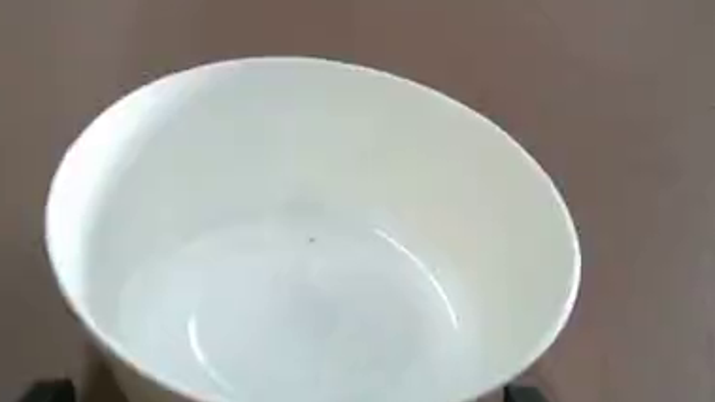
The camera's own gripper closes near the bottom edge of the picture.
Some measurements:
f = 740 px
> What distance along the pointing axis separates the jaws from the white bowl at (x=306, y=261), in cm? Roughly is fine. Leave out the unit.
5
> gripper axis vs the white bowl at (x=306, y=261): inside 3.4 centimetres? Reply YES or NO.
YES
